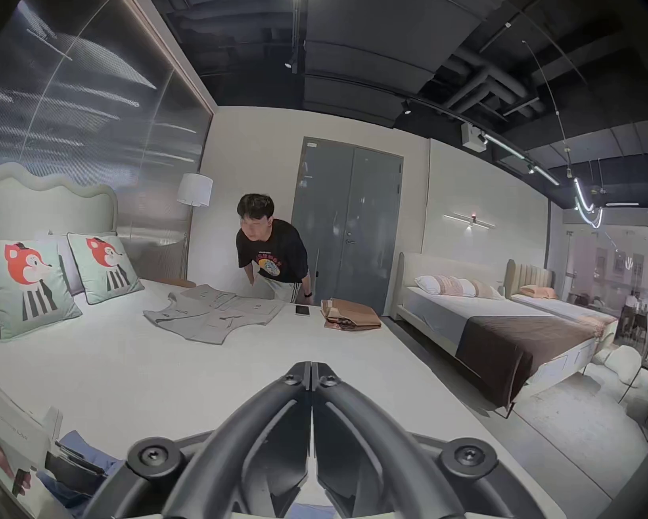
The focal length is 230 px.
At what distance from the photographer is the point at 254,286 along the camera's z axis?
2.87 m

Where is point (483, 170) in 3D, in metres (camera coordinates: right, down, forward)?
(2.786, -1.558, 3.126)

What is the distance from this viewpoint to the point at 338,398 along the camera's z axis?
0.08 metres

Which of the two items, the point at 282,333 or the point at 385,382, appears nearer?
the point at 385,382

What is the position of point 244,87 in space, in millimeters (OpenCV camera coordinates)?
(-1180, -2619, 2651)

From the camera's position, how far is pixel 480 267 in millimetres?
3129

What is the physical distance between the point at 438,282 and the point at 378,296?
888mm

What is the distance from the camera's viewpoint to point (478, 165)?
10.205 feet

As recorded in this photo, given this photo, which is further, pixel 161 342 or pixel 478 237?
pixel 478 237

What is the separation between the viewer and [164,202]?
2005mm

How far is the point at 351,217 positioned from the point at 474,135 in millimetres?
2678

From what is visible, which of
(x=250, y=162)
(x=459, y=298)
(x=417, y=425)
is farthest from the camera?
(x=250, y=162)

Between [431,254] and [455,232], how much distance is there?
571mm

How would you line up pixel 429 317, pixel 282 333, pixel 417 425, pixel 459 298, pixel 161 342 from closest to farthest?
pixel 417 425 → pixel 161 342 → pixel 282 333 → pixel 429 317 → pixel 459 298

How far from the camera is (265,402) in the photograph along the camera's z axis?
0.235 feet

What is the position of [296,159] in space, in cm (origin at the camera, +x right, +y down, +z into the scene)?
(-36.2, -134.3, 282.9)

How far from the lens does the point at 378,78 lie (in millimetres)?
1910

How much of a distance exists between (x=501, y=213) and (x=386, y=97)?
9.342ft

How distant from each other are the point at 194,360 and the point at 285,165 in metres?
2.75

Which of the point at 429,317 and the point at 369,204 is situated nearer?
the point at 429,317

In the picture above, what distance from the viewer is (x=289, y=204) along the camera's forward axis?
2.87m

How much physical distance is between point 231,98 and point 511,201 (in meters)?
5.12

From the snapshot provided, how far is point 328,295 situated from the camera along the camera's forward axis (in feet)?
9.96
